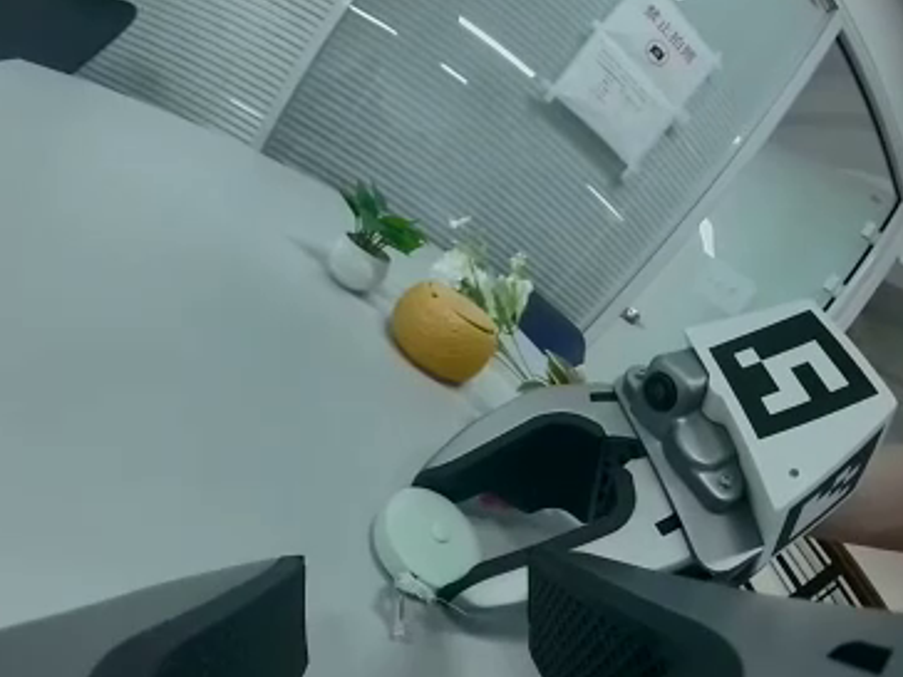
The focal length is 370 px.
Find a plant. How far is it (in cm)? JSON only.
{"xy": [378, 229], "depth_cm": 34.2}
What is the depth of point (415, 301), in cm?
31.7
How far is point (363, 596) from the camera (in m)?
0.136
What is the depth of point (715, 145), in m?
0.848
